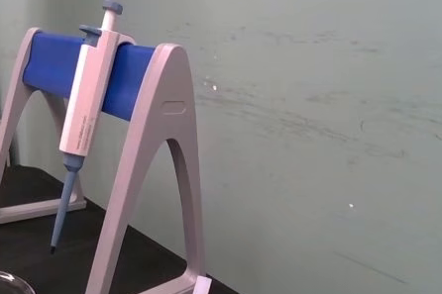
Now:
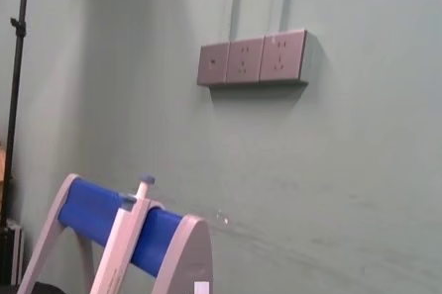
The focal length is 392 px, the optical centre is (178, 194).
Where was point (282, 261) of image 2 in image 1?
[275, 125]
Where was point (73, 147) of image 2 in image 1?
[45, 26]
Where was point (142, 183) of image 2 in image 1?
[107, 12]
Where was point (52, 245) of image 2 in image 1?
[19, 112]
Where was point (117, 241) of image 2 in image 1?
[83, 81]
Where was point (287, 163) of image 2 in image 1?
[282, 12]
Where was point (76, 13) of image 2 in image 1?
out of view
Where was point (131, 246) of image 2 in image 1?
[100, 89]
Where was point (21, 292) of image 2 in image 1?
out of view
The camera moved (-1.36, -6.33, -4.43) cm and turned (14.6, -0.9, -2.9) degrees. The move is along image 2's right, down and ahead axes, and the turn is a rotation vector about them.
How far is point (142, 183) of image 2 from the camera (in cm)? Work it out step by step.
In image 1: (107, 12)
Lens distortion: small
Corrected for the turn = (107, 12) rotated by (-14.6, 0.9, 2.9) degrees = (125, 120)
Disparity in y = 120 − 183 = -63 px
Pixels from centre = 120 − 194 = -74 px
Depth = (focal length × move down − pixels from centre × move ahead) / disparity = (392 × (-6.33) − (-74) × (-4.43)) / (-63) = (-2481.36 − 327.82) / (-63) = -2809.18 / (-63) = 44.6 cm
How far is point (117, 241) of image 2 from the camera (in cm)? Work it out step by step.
In image 1: (83, 81)
Lens distortion: small
Corrected for the turn = (83, 81) rotated by (-14.6, 0.9, 2.9) degrees = (96, 180)
Disparity in y = 180 − 241 = -61 px
Pixels from centre = 180 − 194 = -14 px
Depth = (focal length × move down − pixels from centre × move ahead) / disparity = (392 × (-6.33) − (-14) × (-4.43)) / (-61) = (-2481.36 − 62.02) / (-61) = -2543.38 / (-61) = 41.7 cm
